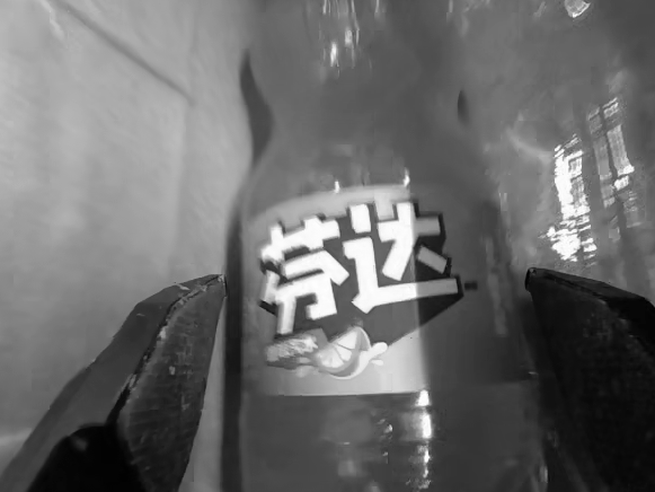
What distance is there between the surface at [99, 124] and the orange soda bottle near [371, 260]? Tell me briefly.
Around 6.9 cm.

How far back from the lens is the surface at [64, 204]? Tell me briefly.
Around 9.1 cm.

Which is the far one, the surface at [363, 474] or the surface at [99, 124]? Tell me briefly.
The surface at [99, 124] sits farther back.

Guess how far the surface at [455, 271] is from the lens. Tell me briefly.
Roughly 8.2 cm.

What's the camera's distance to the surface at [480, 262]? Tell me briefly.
Roughly 8.5 cm.

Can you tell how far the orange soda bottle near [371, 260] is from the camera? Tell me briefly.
8.3 cm or so.

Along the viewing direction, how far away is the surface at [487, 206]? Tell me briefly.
Its depth is about 9.1 cm.

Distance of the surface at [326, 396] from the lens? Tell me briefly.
8.0 cm or so.

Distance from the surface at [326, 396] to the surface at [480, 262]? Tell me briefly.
That's roughly 3.8 cm.

